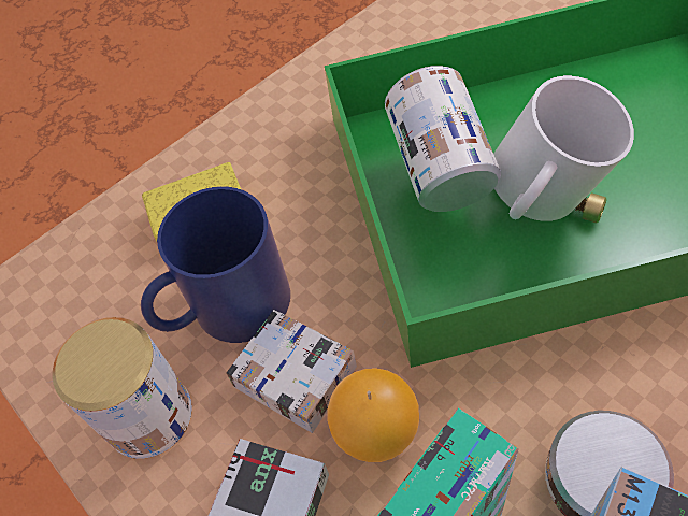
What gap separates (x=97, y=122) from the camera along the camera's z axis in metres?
2.01

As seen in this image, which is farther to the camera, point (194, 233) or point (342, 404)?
point (194, 233)

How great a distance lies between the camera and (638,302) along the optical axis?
62.1 cm

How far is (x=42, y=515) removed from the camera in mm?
1426

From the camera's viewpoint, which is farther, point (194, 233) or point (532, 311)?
point (194, 233)

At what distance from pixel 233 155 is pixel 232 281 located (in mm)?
241

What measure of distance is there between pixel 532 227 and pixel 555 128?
91 mm

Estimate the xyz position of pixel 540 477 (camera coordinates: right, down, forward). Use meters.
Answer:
(0.148, 0.166, 0.561)

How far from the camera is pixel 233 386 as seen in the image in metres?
0.63

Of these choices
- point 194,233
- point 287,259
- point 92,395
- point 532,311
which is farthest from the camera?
point 287,259

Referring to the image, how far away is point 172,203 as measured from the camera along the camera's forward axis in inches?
27.84

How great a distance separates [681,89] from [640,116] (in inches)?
2.27

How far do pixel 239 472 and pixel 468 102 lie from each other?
36.0 centimetres

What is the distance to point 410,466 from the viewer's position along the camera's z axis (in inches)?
22.70

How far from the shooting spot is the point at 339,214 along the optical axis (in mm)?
720

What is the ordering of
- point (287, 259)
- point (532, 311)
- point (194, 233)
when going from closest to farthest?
point (532, 311)
point (194, 233)
point (287, 259)

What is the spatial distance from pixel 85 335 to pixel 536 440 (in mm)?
352

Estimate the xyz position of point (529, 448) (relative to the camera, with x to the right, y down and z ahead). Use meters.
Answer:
(0.143, 0.148, 0.574)

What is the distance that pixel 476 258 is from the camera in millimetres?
671

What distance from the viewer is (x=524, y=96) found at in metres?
0.78

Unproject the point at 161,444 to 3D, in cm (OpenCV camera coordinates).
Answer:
(-14.5, 14.8, 58.9)

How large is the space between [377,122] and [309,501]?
403 mm

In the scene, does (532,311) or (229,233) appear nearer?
(532,311)
